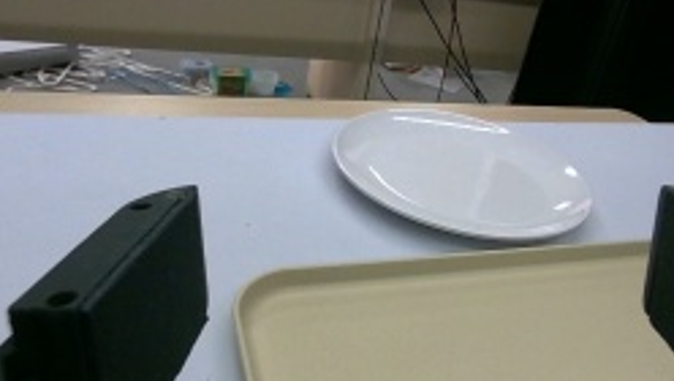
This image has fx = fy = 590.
**Question:** Compare the point at (422, 352) with the point at (42, 131): which one is closer to the camera?
**Answer:** The point at (422, 352) is nearer.

**Question:** Is the point at (134, 221) further back in the scene than the point at (561, 254)?
**Answer:** No.

**Question:** Find the distance between the point at (194, 273) and the camera.
**Answer:** Close to 9.5 centimetres.

**Question:** Estimate the distance between the camera and the point at (256, 273).
**Answer:** The point at (256, 273) sits about 33.6 centimetres away.

**Question:** Tell me how far into the scene the point at (534, 333) sits, measured from the camera.
**Answer:** 31.8 centimetres or so.

